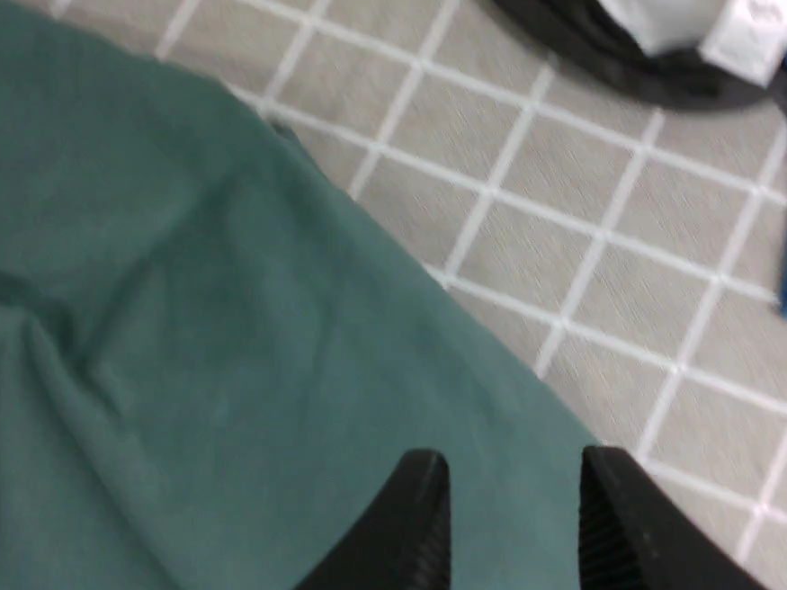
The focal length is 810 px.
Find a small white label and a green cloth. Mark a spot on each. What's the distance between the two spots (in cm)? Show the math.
Small white label: at (744, 43), depth ≈ 26.4 cm
Green cloth: at (184, 349), depth ≈ 29.0 cm
Offset across the image ≈ 21.5 cm
Depth offset = 29.0 - 26.4 = 2.6 cm
Distance = sqrt(offset across the image^2 + depth offset^2) = sqrt(21.5^2 + 2.6^2) = 21.7 cm
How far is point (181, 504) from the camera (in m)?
0.282
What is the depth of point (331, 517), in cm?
28.6
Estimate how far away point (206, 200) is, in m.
0.298
